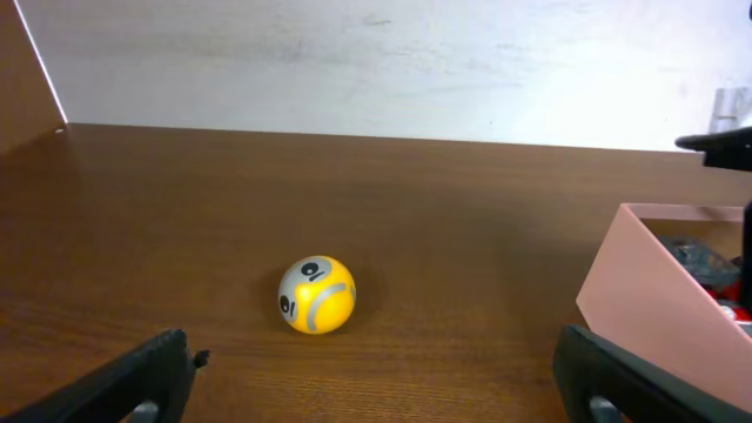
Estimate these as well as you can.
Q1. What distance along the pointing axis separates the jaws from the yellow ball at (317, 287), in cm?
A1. 15.2 cm in the pointing direction.

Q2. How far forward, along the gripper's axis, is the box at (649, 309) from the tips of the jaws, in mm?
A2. Estimated 112 mm.

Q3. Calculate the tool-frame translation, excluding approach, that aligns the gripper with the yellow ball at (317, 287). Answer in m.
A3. Shift 0.043 m left and 0.096 m down.

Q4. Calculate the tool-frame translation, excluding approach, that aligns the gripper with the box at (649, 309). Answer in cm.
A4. Move 16.7 cm right and 8.4 cm down.

